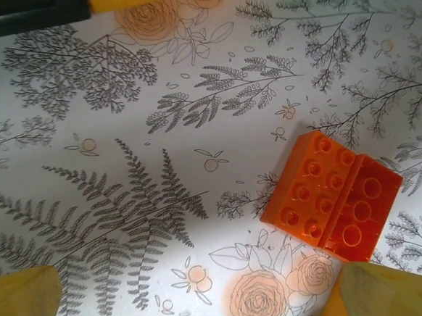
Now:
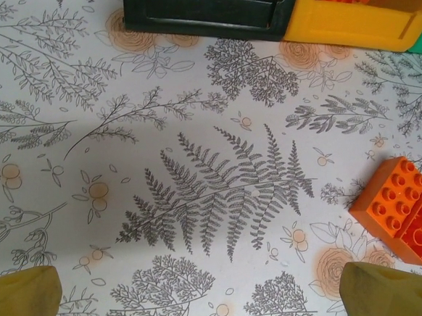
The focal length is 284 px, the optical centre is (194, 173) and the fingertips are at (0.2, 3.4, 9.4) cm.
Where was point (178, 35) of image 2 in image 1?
out of view
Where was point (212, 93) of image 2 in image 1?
[29, 119]
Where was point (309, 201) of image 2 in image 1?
[202, 225]
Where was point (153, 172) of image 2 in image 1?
out of view
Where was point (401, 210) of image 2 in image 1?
[320, 209]
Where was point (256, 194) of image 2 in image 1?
[125, 240]
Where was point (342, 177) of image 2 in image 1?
[244, 177]
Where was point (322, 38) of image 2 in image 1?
out of view
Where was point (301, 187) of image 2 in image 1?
[188, 209]
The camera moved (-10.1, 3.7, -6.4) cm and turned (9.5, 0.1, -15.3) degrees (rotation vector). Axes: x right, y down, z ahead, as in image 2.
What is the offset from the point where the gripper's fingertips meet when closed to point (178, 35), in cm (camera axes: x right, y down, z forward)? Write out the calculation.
Same point in image 1: out of view, so can't triangulate
Estimated depth ≈ 23.0 cm
Right of the camera = (x - centre x) · depth / focal length = (178 - 194) · 23.0 / 284 = -1.3 cm
Down from the camera = (y - centre y) · depth / focal length = (35 - 173) · 23.0 / 284 = -11.2 cm
Offset = (right, down, depth) - fingertips = (-1.3, -11.2, 23.0) - (0.2, 3.4, 9.4) = (-1.5, -14.6, 13.6) cm
Between the fingers? no
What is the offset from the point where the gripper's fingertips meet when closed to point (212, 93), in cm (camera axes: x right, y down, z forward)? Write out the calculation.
Same point in image 1: (29, 119)
Lens distortion: small
Corrected for the turn = (29, 119) rotated by (-9.5, -0.1, 15.3) degrees = (47, 126)
Disparity in x = 47 - 212 = -165 px
Pixels from centre = 47 - 194 = -147 px
Depth = (focal length · move right - pixels from centre · move ahead) / disparity = (284 · (-10.1) - (-147) · (-6.4)) / (-165) = (-2868.4 - 940.8) / (-165) = -3809.2 / (-165) = 23.1 cm
Right of the camera = (x - centre x) · depth / focal length = (212 - 194) · 23.1 / 284 = 1.5 cm
Down from the camera = (y - centre y) · depth / focal length = (93 - 173) · 23.1 / 284 = -6.5 cm
Offset = (right, down, depth) - fingertips = (1.5, -6.5, 23.1) - (0.2, 3.4, 9.4) = (1.3, -9.9, 13.7) cm
Between the fingers? no
